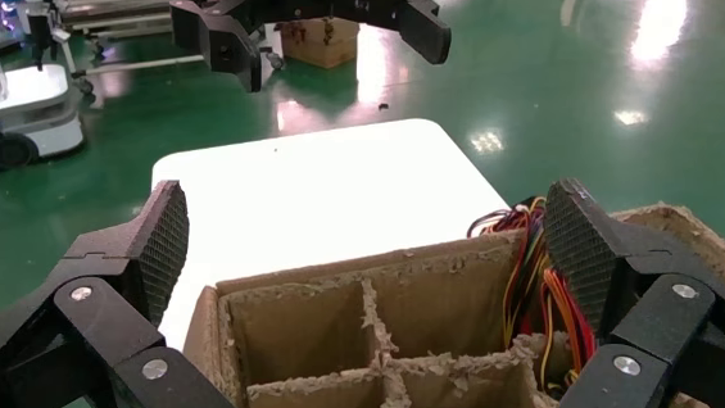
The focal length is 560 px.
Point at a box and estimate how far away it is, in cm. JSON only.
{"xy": [317, 39], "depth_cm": 321.4}
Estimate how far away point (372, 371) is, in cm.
36.0
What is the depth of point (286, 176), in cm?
101.6
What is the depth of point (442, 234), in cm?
86.3
